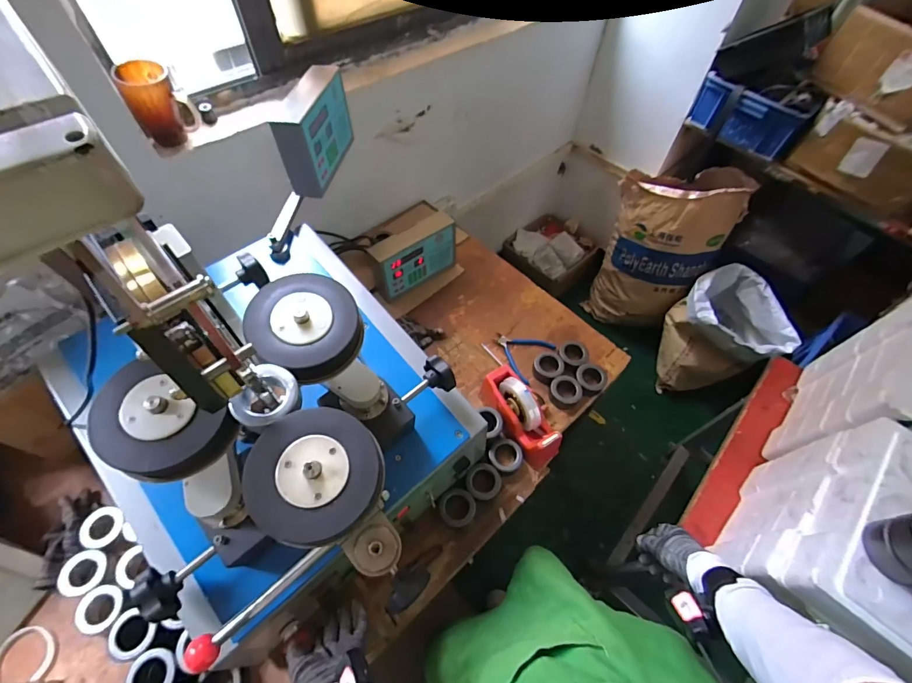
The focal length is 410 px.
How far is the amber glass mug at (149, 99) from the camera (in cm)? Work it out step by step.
Edge pixels: (134, 59), (167, 149)
Physical size parallel to the image plane: about 17.1 cm
Size in the image = sqrt((167 - 134)^2 + (149 - 59)^2) = 96 px
Distance from the camera = focal length * physical size / size in the image = 410 * 17.1 / 96 = 73.0 cm
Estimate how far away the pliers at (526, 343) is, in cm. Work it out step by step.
Edge pixels: (496, 340), (556, 349)
Physical size parallel to the image plane: about 14.6 cm
Size in the image = sqrt((556 - 496)^2 + (349 - 340)^2) = 61 px
Distance from the camera = focal length * physical size / size in the image = 410 * 14.6 / 61 = 98.1 cm
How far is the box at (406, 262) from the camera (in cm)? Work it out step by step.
Edge pixels: (378, 276), (455, 232)
Physical size parallel to the image plane: about 23.0 cm
Size in the image = sqrt((455 - 378)^2 + (276 - 232)^2) = 89 px
Distance from the camera = focal length * physical size / size in the image = 410 * 23.0 / 89 = 106.0 cm
